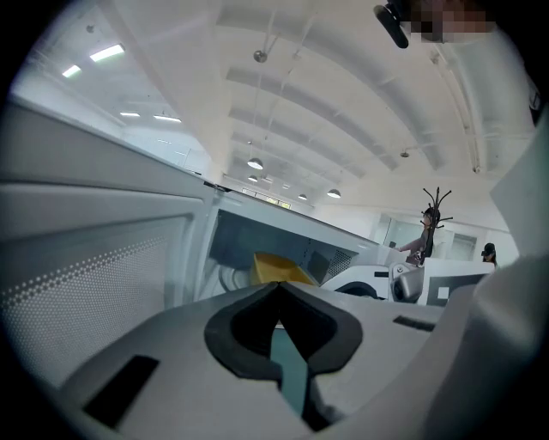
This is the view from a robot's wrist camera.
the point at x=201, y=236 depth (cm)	16
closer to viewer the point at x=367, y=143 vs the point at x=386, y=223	point at x=367, y=143
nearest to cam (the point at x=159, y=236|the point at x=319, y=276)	point at x=159, y=236
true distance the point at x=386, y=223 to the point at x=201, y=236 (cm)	621
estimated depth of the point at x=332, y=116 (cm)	261
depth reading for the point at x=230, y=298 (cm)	7
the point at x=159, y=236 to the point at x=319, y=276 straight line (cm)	37
